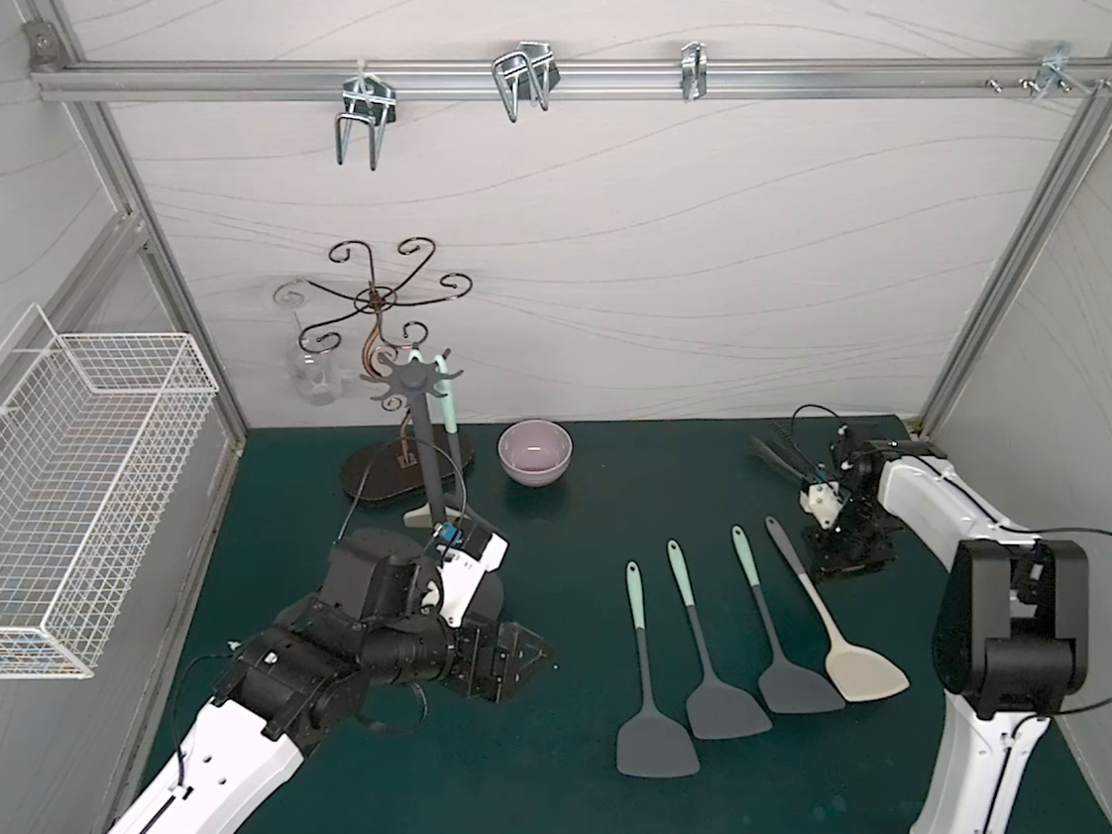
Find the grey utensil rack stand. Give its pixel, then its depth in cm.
(419, 382), 71.9 cm
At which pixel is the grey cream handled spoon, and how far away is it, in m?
(842, 661), 0.957 m
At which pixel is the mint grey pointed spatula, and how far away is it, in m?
(443, 388), 0.757 m
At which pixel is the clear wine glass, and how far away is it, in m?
(313, 370), 1.013 m
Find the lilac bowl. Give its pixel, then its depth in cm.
(533, 451), 114.9 cm
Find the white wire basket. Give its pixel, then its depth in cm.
(5, 540), 69.2 cm
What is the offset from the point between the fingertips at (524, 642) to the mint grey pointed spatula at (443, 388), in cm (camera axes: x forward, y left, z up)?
4.6, 8.7, 25.5
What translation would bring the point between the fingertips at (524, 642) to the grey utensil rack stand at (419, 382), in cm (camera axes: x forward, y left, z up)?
0.8, 10.4, 25.6
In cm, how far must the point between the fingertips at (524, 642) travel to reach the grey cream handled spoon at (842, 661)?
48.3
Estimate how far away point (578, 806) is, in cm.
85.1
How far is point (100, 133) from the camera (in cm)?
86.1
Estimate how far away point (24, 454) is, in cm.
72.6
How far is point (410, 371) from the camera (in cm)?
72.6
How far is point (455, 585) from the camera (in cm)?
63.6
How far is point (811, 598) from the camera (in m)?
1.02
